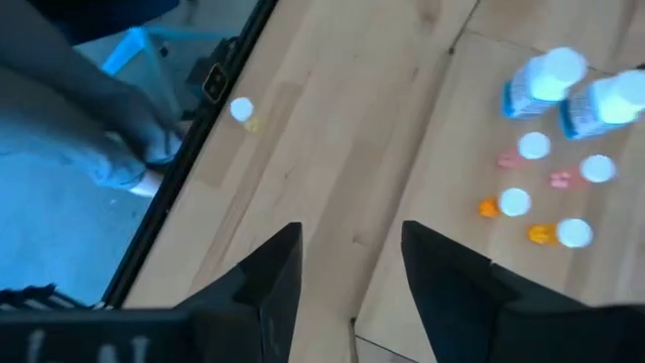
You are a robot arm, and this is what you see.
- In photo terms, if a rope tied to the white bottle seen at <542, 81> is pulled leftwards, does the white bottle seen at <542, 81> move toward the centre or away from the centre?
- Toward the centre.
- Would you need to subtract from the cap seen at <574, 230>'s x-coordinate to reach the centre's x?
- Yes.
- If a horizontal line sweeps up the photo from its bottom edge, which would it touch first, the white bottle seen at <542, 81> or the cap seen at <574, 230>?
- The cap.
